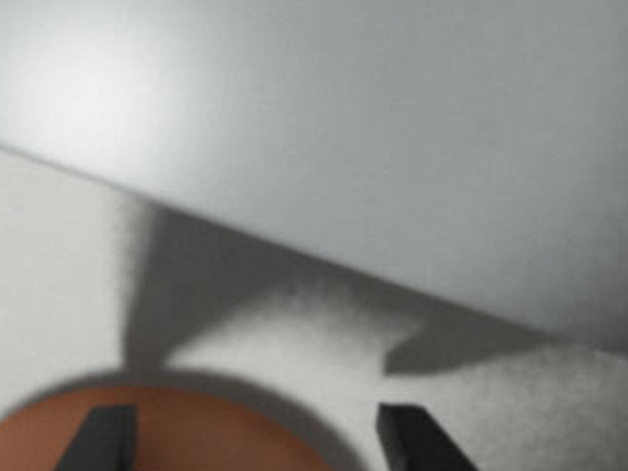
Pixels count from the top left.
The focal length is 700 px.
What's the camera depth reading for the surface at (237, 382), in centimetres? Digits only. 13.4
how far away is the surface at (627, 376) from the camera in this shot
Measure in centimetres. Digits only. 14.1
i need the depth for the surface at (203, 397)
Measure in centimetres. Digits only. 13.4
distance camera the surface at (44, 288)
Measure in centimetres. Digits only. 12.1
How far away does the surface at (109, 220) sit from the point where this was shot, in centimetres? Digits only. 11.7
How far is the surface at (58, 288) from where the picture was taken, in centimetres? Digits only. 12.2
